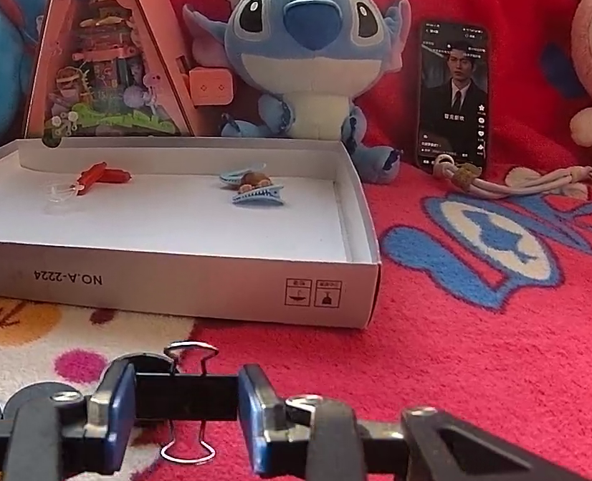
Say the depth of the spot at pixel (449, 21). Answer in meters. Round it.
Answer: 0.52 metres
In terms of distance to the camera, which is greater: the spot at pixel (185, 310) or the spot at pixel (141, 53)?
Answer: the spot at pixel (141, 53)
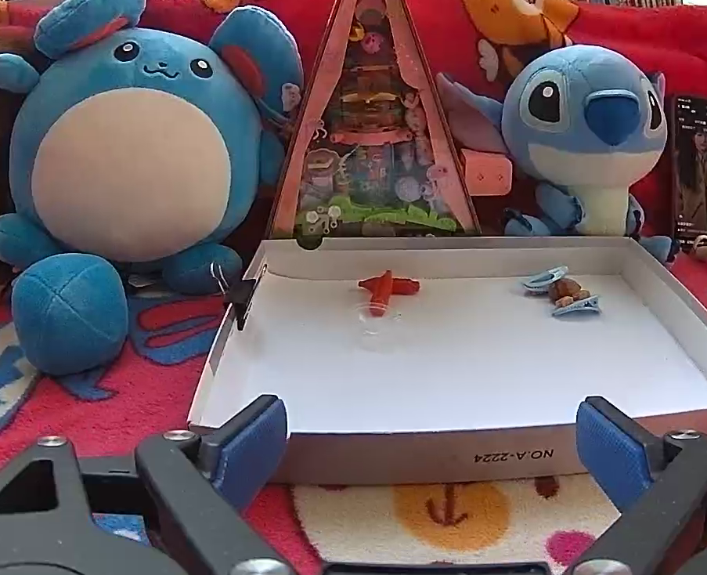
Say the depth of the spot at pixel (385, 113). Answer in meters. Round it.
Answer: 0.43 metres
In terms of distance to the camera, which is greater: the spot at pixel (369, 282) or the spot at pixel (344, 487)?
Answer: the spot at pixel (369, 282)
